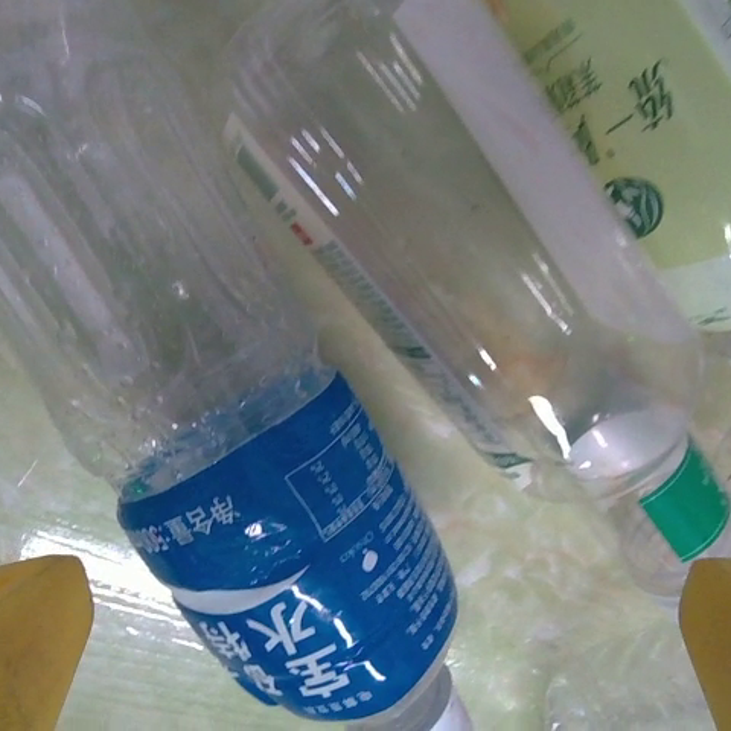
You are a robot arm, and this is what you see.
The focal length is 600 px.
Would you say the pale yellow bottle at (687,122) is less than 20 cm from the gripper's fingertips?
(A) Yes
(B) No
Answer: (A)
